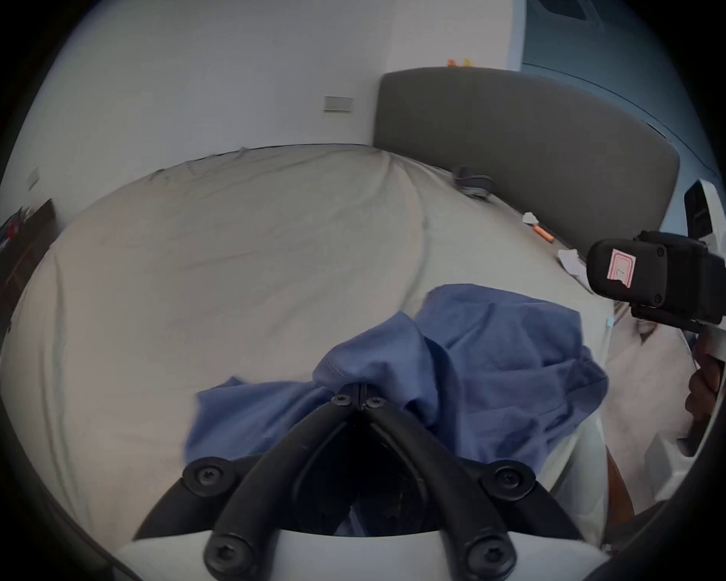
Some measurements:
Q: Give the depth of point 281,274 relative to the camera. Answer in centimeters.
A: Roughly 23.7 centimeters from the viewpoint.
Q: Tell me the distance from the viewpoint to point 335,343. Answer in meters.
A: Close to 0.184 meters.
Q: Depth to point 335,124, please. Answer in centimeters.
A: Roughly 105.2 centimeters.
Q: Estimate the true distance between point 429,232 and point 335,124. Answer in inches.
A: My estimate is 46.3 inches.
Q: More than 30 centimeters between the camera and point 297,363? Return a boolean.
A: false
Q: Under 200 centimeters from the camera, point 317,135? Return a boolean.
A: true
